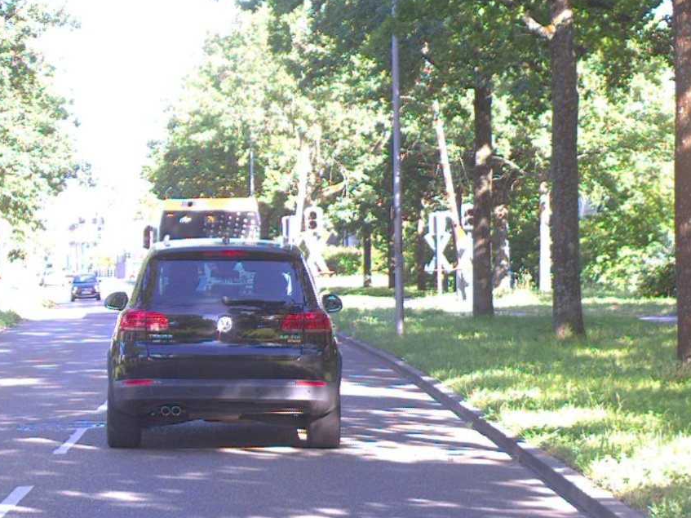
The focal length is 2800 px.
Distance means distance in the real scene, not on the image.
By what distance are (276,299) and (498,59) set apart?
2421 centimetres

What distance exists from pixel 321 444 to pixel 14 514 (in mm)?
6287

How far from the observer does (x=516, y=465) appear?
20.2 metres

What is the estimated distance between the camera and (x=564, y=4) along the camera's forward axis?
40951mm

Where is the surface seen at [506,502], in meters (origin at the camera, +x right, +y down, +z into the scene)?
(0.99, 1.50, 17.26)

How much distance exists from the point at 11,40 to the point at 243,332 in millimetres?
35638

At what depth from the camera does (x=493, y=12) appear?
4065 cm

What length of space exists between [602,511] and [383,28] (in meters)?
33.6

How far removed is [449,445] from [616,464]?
14.3 ft

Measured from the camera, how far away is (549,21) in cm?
4075

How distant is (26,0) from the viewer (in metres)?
56.1

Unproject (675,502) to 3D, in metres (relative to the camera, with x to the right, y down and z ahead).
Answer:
(1.86, 1.37, 15.77)

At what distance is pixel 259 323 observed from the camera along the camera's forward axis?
20.9m

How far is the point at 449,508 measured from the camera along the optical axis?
55.4 ft

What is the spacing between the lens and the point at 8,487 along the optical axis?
18.3 meters

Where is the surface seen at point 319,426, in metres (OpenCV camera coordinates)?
(-0.20, 1.26, 21.27)

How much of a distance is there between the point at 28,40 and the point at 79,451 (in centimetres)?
3469

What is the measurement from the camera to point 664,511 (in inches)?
613
